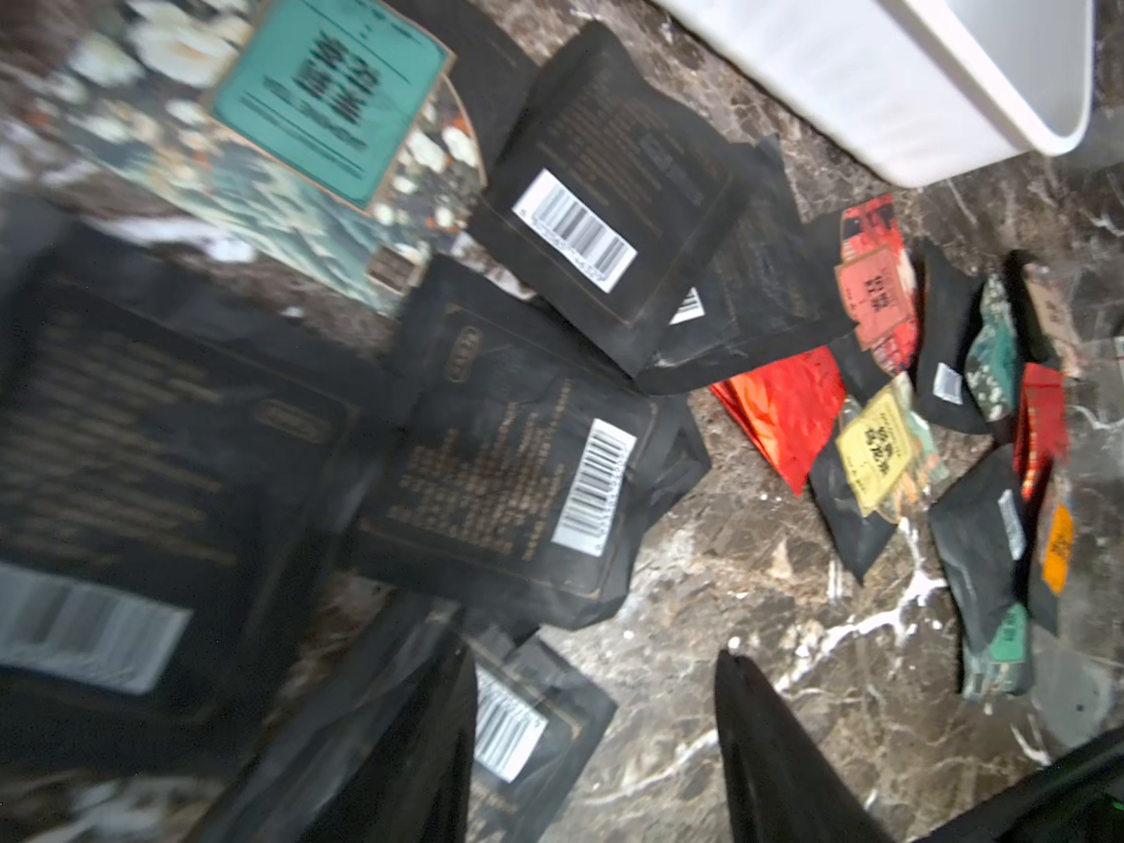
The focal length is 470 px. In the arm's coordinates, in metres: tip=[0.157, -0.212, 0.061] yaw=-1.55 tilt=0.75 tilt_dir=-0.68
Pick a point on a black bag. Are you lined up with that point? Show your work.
Black bag: at (612, 206)
Spot straight below the gripper: (527, 613)
Gap right in the image ≈ 0.022 m
Gap up in the image ≈ 0.112 m
Image right, in the arm's axes = (cos(yaw), sin(yaw)) = (cos(-1.55), sin(-1.55)) = (0.021, -1.000)
Image up, in the arm's axes = (-sin(yaw), cos(yaw)) = (1.000, 0.021)
Move = gap right × image right + gap up × image up = 0.022 × (0.021, -1.000) + 0.112 × (1.000, 0.021) = (0.112, -0.020) m
Goal = tip + move = (0.157, -0.212) + (0.112, -0.020) = (0.269, -0.232) m
Distance to move = √(0.112² + (-0.020)²) = 0.114 m
Lined up (within 0.02 m)? 0.114 ≥ 0.02, so no
